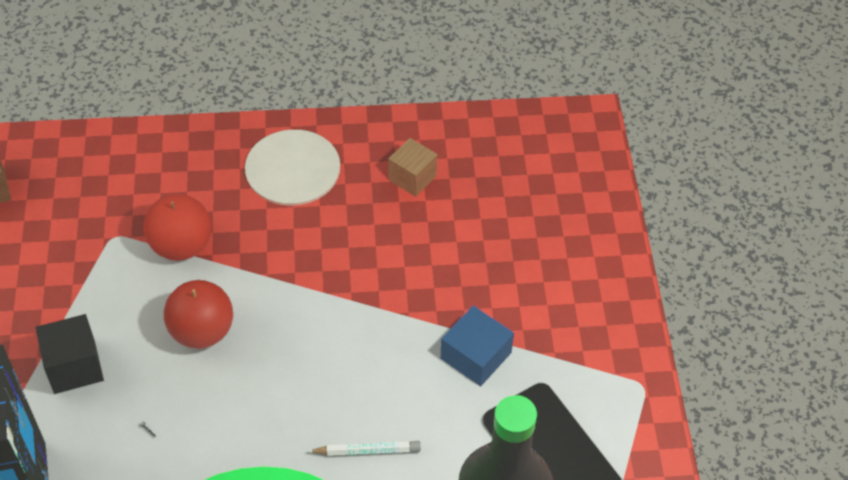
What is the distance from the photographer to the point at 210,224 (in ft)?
4.69

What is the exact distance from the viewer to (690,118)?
2.81 m

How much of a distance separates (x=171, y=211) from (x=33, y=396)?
0.745 ft

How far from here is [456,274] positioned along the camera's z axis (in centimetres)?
144.3

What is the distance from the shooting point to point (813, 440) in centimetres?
238.4

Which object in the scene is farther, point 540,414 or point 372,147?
point 372,147

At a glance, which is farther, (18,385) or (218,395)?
(218,395)

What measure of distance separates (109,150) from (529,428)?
721 mm

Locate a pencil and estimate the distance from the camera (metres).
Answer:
[368, 448], 1.311 metres

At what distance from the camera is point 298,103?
2.82 meters

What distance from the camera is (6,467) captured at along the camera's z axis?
1157 millimetres

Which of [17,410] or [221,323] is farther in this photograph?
[221,323]

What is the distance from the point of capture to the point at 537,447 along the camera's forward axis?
1317 mm

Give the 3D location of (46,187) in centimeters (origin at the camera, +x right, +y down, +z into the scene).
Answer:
(-41.0, -5.7, 150.2)

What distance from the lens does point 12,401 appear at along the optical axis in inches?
46.17

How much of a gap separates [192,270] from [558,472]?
0.43m

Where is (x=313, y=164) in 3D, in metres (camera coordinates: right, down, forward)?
(-0.121, -0.083, 1.522)

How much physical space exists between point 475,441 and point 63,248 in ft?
1.58
